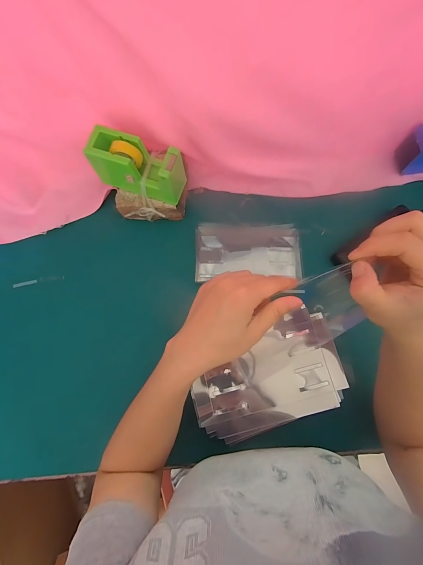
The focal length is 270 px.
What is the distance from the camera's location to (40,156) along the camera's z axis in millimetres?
425

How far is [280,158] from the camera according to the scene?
0.449 m

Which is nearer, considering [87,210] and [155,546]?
[155,546]

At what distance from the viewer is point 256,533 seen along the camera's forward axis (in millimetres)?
219

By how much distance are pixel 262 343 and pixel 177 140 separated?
335mm

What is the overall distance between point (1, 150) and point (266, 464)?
55.6 cm

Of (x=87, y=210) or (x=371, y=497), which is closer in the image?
(x=371, y=497)

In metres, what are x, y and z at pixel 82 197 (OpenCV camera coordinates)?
(-0.228, -0.150, 0.470)

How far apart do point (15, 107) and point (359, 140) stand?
20.68 inches

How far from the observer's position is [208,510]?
23.3cm

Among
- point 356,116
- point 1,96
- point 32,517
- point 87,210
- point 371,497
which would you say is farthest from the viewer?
point 32,517

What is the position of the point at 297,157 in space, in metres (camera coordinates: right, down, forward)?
(0.145, -0.211, 0.452)

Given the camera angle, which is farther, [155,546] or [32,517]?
[32,517]

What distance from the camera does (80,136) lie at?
414mm

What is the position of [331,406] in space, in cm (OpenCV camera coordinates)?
(16.3, 16.7, 36.2)

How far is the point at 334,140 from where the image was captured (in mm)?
439

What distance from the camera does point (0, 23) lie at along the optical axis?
0.298 metres

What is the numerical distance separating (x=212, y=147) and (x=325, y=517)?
45.4cm

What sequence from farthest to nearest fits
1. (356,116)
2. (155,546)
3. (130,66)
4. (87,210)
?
(87,210) → (356,116) → (130,66) → (155,546)

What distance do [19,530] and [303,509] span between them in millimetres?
920

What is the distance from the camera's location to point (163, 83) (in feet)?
1.104

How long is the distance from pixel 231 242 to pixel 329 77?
0.271 meters

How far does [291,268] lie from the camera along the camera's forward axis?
0.445m
